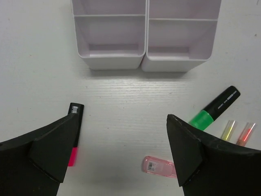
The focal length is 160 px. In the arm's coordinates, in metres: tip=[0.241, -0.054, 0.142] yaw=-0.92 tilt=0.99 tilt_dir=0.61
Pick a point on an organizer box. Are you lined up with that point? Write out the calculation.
Organizer box: at (114, 61)
Going straight down, the gripper lands at: (119, 116)
Offset right in the picture ≈ -0.010 m
Offset up in the picture ≈ 0.083 m
Picture right, in the arm's axes = (cos(yaw), sin(yaw)) = (cos(-0.92), sin(-0.92)) = (0.606, -0.796)
Picture up, in the arm's axes = (-sin(yaw), cos(yaw)) = (0.796, 0.606)
Move = offset right * picture right + offset up * picture up = -0.010 * (0.606, -0.796) + 0.083 * (0.796, 0.606) = (0.060, 0.058) m
New position = tip + move = (0.241, -0.054) + (0.060, 0.058) = (0.301, 0.004) m
Length of the move = sqrt(0.060^2 + 0.058^2) = 0.083 m
Lined up (within 0.02 m)? 0.083 >= 0.02, so no
